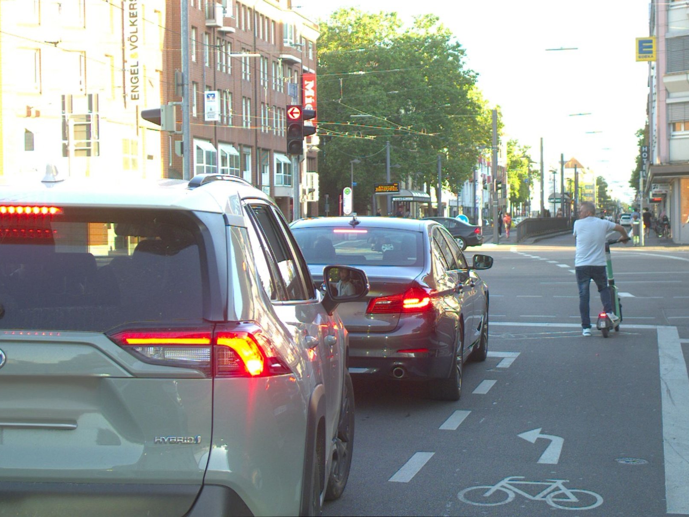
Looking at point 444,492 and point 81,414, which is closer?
point 81,414

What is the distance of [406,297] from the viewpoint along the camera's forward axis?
11.0 m

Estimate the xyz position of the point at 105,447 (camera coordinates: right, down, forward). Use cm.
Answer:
(-69, 55, 428)

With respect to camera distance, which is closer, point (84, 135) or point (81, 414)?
point (81, 414)

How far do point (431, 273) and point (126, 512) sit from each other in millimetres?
6955

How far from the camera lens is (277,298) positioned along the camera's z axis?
17.0ft

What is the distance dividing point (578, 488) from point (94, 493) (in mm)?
4653

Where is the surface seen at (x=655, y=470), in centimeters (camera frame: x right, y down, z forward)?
(191, 130, 910)

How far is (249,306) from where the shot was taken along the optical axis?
4521mm

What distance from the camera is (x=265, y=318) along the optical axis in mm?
4605

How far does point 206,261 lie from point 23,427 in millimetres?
745

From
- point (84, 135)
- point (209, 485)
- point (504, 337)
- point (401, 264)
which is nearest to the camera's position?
point (209, 485)

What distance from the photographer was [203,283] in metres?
4.47

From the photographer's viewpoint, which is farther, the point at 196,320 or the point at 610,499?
the point at 610,499

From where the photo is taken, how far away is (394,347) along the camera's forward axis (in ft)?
35.8

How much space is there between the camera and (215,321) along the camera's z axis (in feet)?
13.9

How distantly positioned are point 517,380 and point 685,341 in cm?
459

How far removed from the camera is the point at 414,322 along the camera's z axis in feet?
36.1

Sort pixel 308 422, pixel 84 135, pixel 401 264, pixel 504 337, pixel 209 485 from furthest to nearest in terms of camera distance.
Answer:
pixel 84 135, pixel 504 337, pixel 401 264, pixel 308 422, pixel 209 485

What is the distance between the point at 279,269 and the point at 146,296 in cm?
84

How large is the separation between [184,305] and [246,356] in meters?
0.24

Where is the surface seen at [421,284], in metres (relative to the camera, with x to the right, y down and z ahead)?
(0.58, 0.19, 11.10)

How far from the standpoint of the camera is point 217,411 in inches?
169
